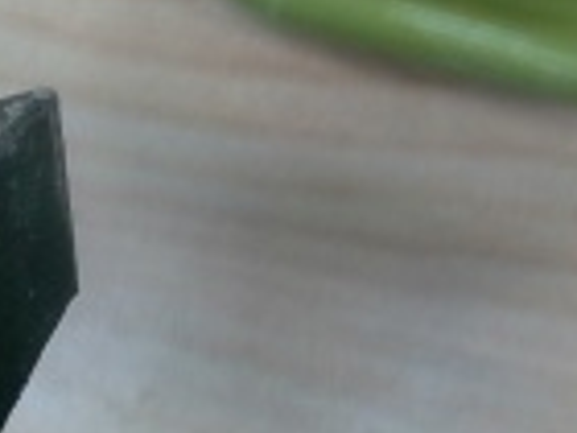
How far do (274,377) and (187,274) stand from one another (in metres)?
0.027

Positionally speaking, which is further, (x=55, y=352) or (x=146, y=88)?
(x=55, y=352)

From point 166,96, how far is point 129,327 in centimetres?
4.7

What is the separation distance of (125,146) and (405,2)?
64 millimetres

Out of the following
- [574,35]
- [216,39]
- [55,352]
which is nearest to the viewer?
[574,35]

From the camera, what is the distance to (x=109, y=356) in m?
0.180

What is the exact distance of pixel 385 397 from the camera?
179 mm

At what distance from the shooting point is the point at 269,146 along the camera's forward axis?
0.522ft

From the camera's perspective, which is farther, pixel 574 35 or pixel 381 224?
pixel 381 224

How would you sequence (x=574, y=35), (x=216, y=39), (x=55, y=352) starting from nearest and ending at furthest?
(x=574, y=35) → (x=216, y=39) → (x=55, y=352)

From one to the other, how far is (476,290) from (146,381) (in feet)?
0.216

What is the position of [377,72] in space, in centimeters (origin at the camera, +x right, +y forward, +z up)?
(1.6, 15.3, 2.5)

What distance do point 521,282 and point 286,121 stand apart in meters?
0.054

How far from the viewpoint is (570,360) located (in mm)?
174

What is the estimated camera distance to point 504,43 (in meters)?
0.120

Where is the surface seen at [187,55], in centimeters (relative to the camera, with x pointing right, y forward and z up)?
(-1.7, 15.5, 2.8)

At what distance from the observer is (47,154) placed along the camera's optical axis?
3.84 inches

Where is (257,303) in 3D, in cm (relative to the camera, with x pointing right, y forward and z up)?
(-0.5, 17.4, -1.6)

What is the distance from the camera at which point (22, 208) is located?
92mm

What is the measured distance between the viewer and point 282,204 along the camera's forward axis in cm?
16.4

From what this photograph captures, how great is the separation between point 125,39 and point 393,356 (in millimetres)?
78

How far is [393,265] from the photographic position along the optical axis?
0.553 feet

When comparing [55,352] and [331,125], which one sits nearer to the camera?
[331,125]
